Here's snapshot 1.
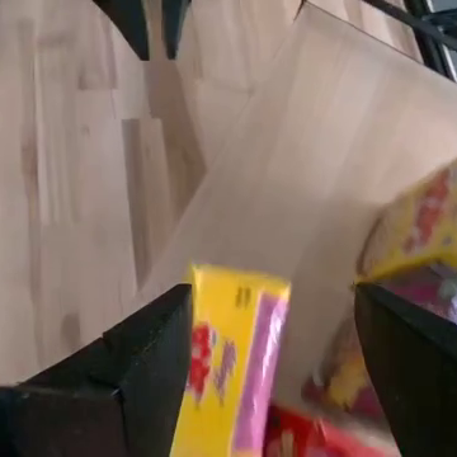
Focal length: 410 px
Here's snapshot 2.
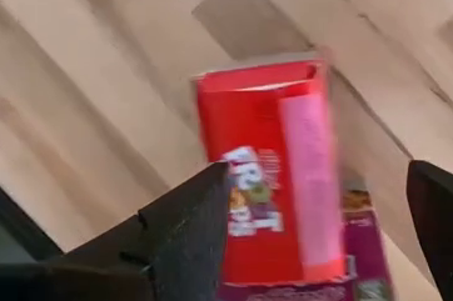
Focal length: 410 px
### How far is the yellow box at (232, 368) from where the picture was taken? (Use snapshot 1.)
15 cm

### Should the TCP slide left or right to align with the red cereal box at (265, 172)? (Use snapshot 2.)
left

